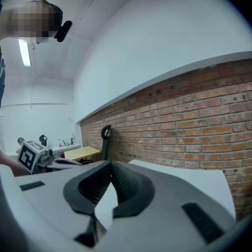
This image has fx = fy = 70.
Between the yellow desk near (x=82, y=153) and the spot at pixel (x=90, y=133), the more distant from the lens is the spot at pixel (x=90, y=133).
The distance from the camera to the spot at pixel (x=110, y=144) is 104.1 centimeters.
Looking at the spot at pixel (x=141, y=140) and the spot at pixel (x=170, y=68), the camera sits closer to the spot at pixel (x=170, y=68).
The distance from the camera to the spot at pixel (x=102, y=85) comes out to 83.4 centimeters.
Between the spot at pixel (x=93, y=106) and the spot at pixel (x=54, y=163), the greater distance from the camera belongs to the spot at pixel (x=93, y=106).
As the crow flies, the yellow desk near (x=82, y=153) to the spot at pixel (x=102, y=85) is 113.5 centimeters.
